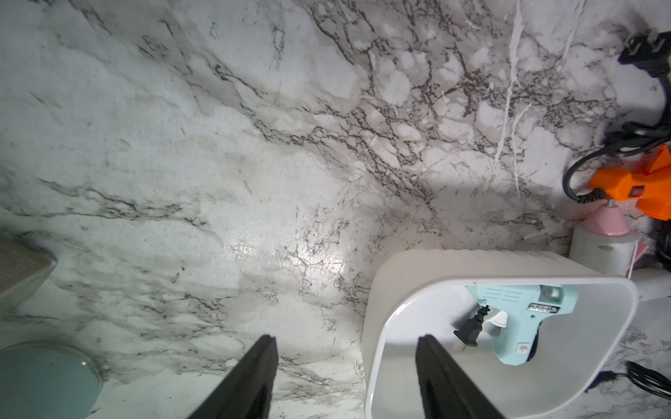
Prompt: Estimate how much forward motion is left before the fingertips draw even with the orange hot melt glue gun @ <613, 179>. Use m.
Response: 0.141 m

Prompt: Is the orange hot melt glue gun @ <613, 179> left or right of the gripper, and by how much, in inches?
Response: Right 9.7 in

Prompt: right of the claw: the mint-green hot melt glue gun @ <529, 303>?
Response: Yes

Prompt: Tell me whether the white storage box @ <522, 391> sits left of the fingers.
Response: No

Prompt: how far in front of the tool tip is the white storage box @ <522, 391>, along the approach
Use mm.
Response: 89 mm

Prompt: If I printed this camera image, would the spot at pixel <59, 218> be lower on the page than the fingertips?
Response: No

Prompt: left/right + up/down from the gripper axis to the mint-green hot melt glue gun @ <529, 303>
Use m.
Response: Right 0.174 m, down 0.081 m

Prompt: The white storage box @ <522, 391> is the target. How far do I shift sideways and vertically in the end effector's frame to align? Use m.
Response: Right 0.204 m, down 0.201 m

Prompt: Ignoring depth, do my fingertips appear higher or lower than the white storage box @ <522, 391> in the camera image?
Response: Higher

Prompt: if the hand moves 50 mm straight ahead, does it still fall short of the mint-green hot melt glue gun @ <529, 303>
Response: Yes

